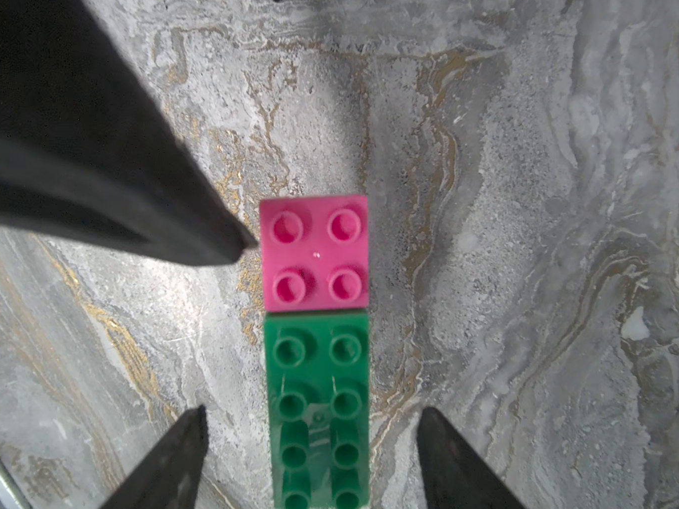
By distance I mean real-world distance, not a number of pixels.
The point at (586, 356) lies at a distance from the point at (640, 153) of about 125 mm.
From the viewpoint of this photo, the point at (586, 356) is 241 mm away.
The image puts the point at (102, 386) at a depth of 194 mm.
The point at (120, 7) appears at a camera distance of 155 mm.
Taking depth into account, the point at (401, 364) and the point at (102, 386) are 183 mm apart.
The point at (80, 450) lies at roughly 200 mm from the camera.
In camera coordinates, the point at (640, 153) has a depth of 216 mm.
